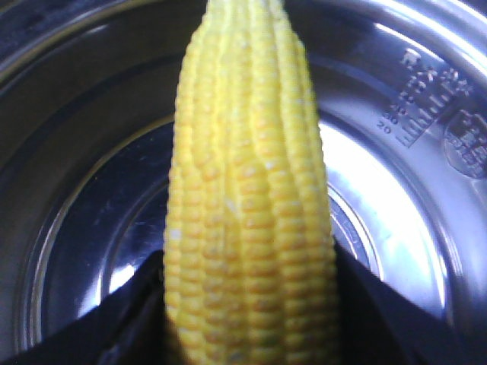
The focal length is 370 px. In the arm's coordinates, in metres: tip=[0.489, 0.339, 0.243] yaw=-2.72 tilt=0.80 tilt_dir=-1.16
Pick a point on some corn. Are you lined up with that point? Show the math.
Corn: at (247, 205)
Spot straight below the gripper: (250, 276)
Error right in the image ≈ -0.002 m
Error up in the image ≈ 0.008 m
Image right, in the arm's axes = (cos(yaw), sin(yaw)) = (cos(-2.72), sin(-2.72)) = (-0.912, -0.409)
Image up, in the arm's axes = (-sin(yaw), cos(yaw)) = (0.409, -0.912)
Move = error right × image right + error up × image up = -0.002 × (-0.912, -0.409) + 0.008 × (0.409, -0.912) = (0.005, -0.006) m
Goal = tip + move = (0.489, 0.339) + (0.005, -0.006) = (0.494, 0.333) m
Length of the move = √(0.005² + (-0.006)²) = 0.008 m
Lined up (within 0.02 m)? 0.008 < 0.02, so yes
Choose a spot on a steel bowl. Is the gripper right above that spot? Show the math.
Steel bowl: at (402, 198)
Spot straight below the gripper: (250, 276)
Error right in the image ≈ 0.071 m
Error up in the image ≈ 0.041 m
Image right, in the arm's axes = (cos(yaw), sin(yaw)) = (cos(-2.72), sin(-2.72)) = (-0.912, -0.409)
Image up, in the arm's axes = (-sin(yaw), cos(yaw)) = (0.409, -0.912)
Move = error right × image right + error up × image up = 0.071 × (-0.912, -0.409) + 0.041 × (0.409, -0.912) = (-0.048, -0.066) m
Goal = tip + move = (0.489, 0.339) + (-0.048, -0.066) = (0.441, 0.273) m
Length of the move = √((-0.048)² + (-0.066)²) = 0.082 m
Lined up (within 0.02 m)? 0.082 ≥ 0.02, so no
